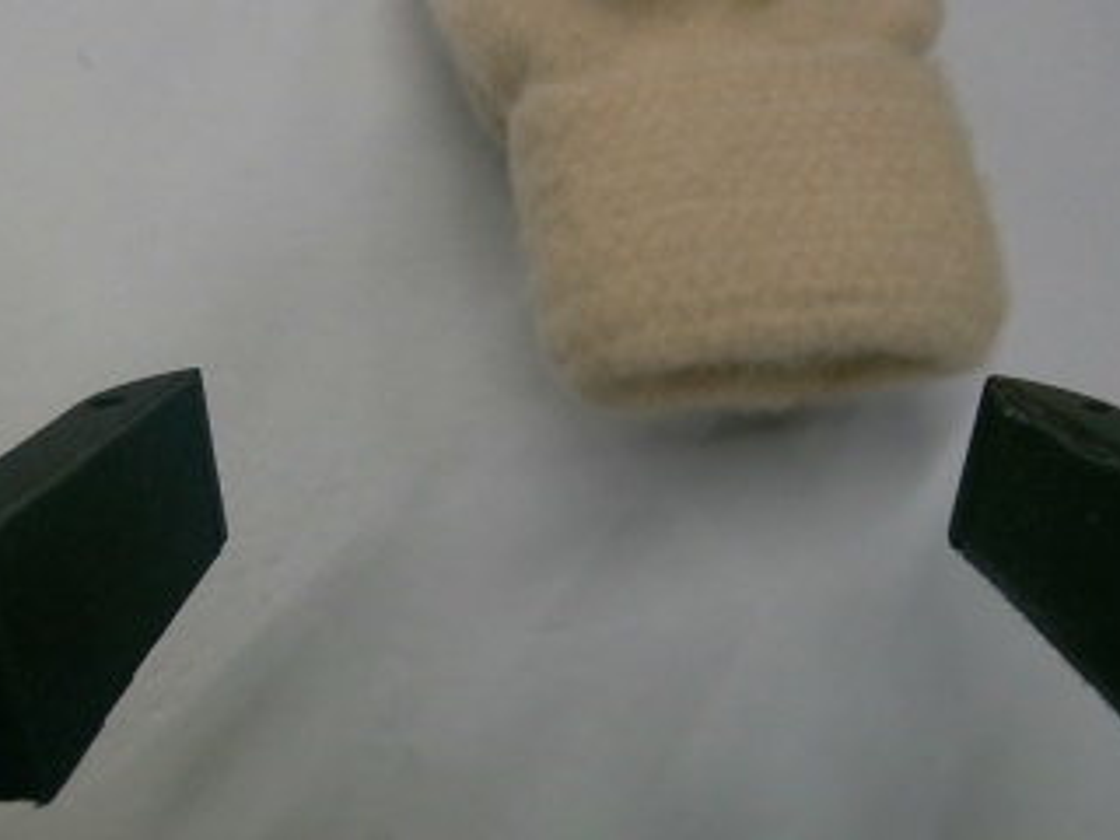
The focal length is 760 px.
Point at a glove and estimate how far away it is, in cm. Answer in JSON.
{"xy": [757, 225], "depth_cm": 10.7}
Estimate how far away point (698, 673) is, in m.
0.120
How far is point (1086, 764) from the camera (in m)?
0.115
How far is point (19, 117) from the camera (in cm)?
16.8
